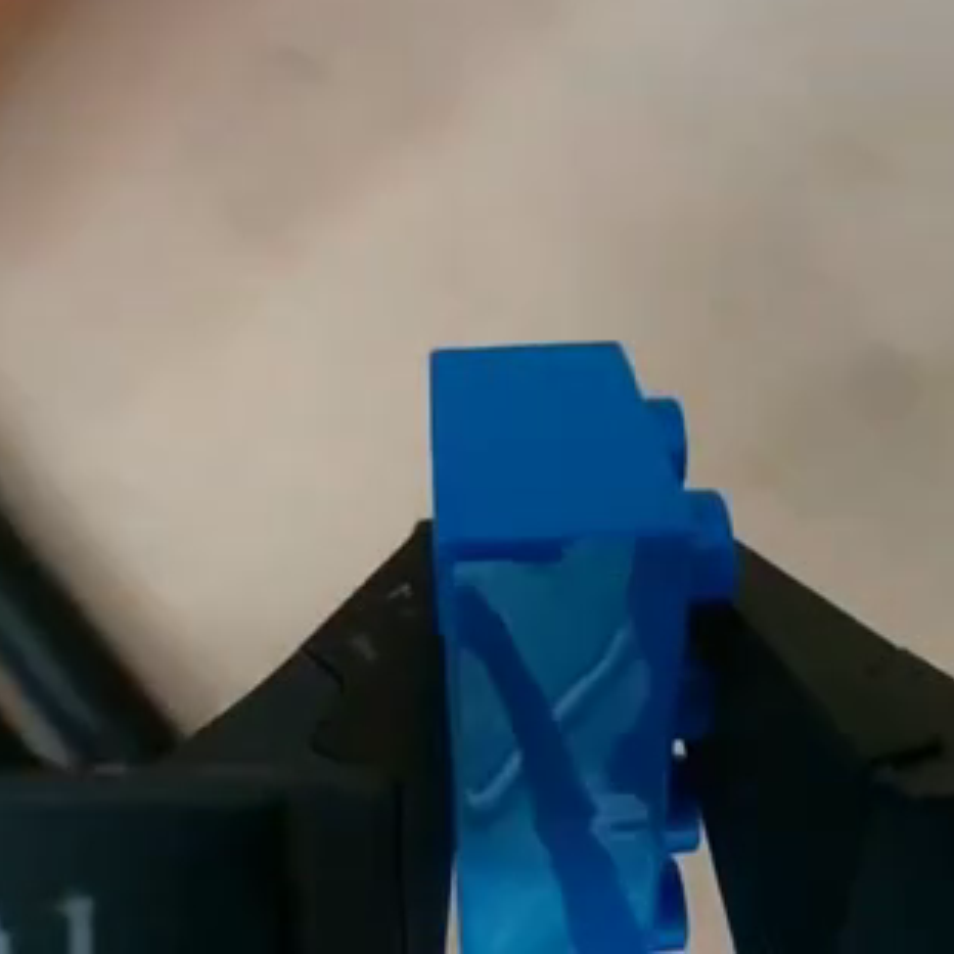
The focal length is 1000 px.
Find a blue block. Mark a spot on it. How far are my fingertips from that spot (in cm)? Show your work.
Where the fingertips would meet: pixel (563, 585), depth ≈ 11.0 cm
Blue block: pixel (581, 550), depth ≈ 7.4 cm
Forward = object depth - fingertip depth = 7.4 - 11.0 = -3.6 cm
Right of the fingertips ≈ -0.2 cm
Down from the fingertips ≈ -0.9 cm
Total distance = √(forward² + right² + down²) = √((-3.6)² + (-0.2)² + (-0.9)²) = 3.7 cm
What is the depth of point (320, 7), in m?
0.20
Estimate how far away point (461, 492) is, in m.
0.08
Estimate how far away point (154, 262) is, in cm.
23.5
